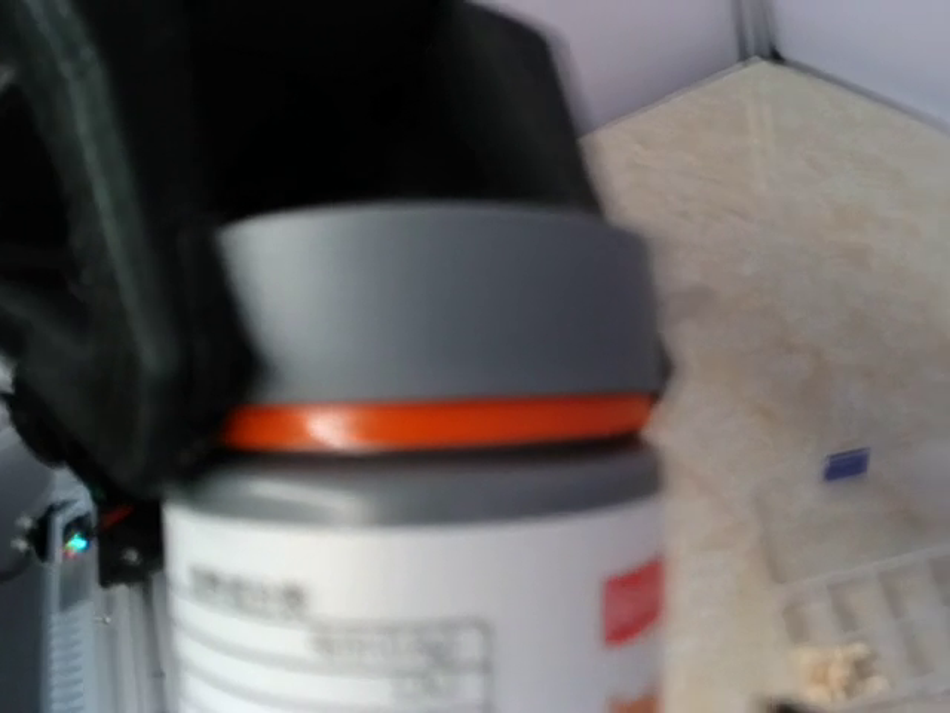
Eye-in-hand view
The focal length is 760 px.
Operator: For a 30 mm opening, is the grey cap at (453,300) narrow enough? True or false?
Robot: true
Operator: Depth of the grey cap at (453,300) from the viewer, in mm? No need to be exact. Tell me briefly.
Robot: Estimated at 56 mm.
